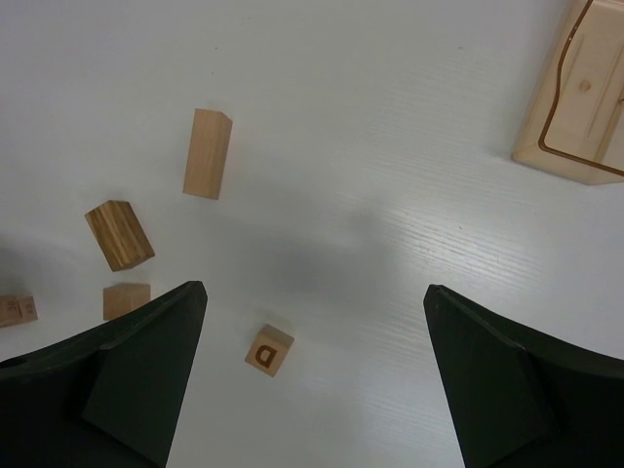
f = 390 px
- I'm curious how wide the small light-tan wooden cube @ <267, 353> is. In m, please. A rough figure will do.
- 0.03 m
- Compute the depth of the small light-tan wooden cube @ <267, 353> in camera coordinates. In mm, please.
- 330 mm
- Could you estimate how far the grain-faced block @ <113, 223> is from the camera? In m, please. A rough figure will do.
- 0.34 m
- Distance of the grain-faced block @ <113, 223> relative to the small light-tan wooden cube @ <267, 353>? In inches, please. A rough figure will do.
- 7 in
